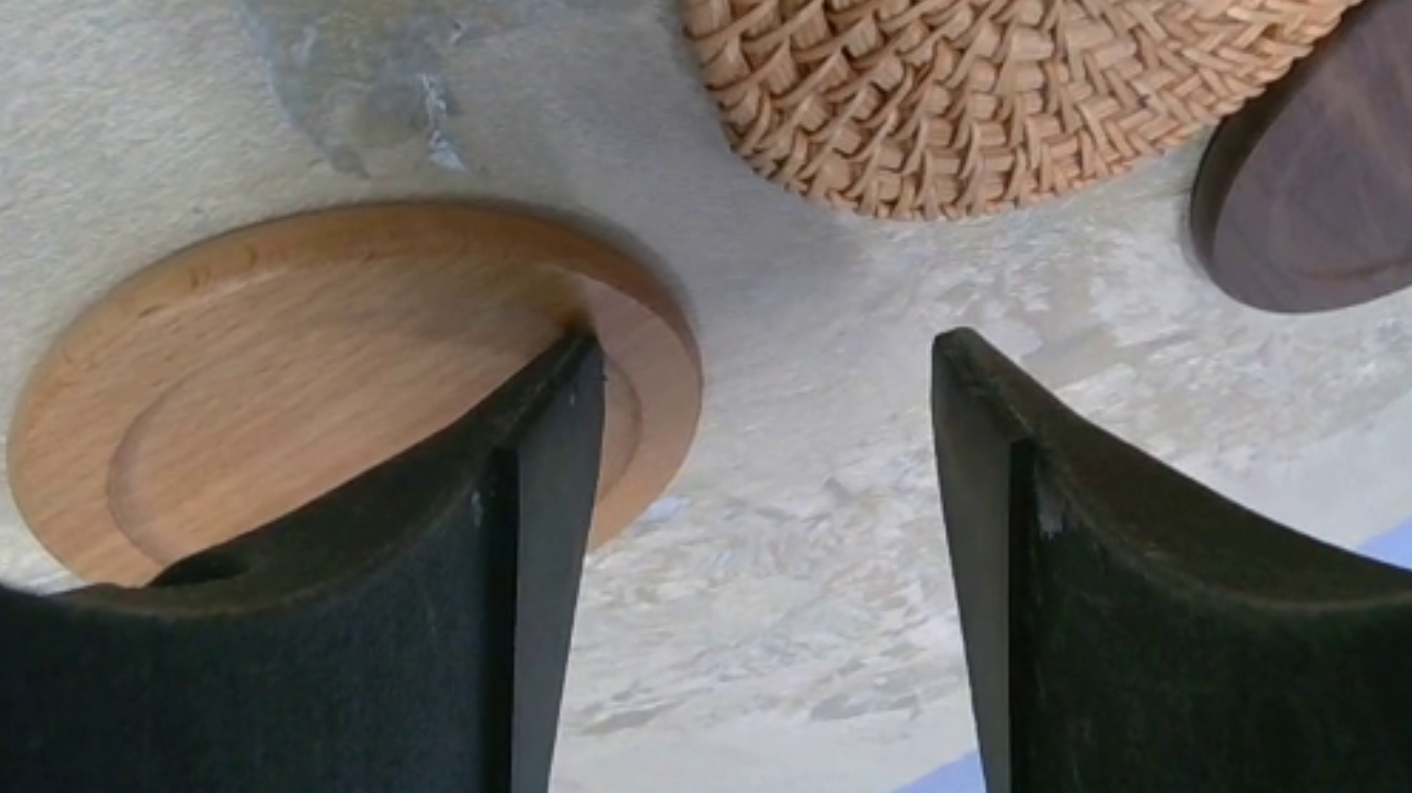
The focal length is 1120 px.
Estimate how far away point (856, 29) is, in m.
0.12
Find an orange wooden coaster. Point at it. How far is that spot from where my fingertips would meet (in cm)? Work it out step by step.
Where the fingertips would meet: at (763, 349), depth: about 15.0 cm
Orange wooden coaster: at (288, 351), depth: about 13.5 cm
Forward = object depth - fingertip depth = 13.5 - 15.0 = -1.5 cm
Right of the fingertips: about -5.7 cm
Down from the fingertips: about -0.1 cm
Distance = sqrt(forward^2 + right^2 + down^2) = sqrt((-1.5)^2 + (-5.7)^2 + (-0.1)^2) = 5.9 cm
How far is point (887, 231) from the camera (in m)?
0.16
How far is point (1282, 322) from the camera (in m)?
0.22
